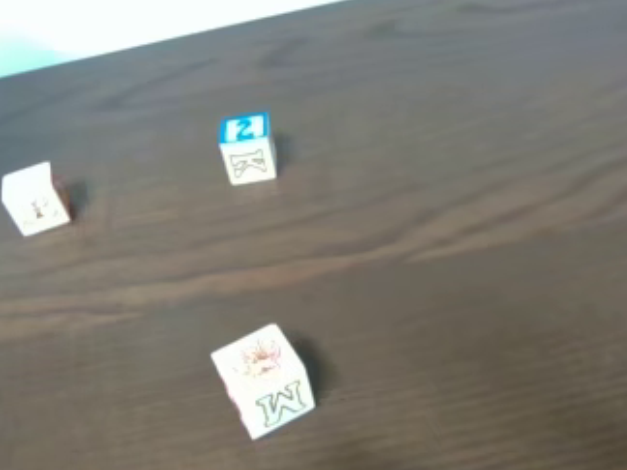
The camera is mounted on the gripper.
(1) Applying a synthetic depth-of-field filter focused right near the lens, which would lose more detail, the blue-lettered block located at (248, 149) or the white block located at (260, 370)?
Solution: the blue-lettered block
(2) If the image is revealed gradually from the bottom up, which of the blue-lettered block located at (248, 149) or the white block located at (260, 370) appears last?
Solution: the blue-lettered block
